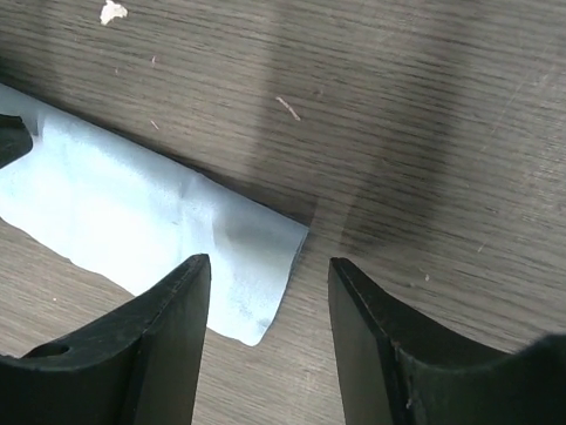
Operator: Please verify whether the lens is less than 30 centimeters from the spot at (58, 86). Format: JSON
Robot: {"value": true}
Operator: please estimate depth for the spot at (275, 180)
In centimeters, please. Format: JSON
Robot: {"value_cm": 15.3}
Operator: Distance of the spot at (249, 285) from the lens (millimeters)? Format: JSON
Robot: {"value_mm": 172}
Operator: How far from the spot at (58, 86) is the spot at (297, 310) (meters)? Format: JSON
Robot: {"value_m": 0.120}
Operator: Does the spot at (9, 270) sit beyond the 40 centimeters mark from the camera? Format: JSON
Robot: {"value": false}
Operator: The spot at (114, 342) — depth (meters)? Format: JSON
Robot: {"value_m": 0.079}
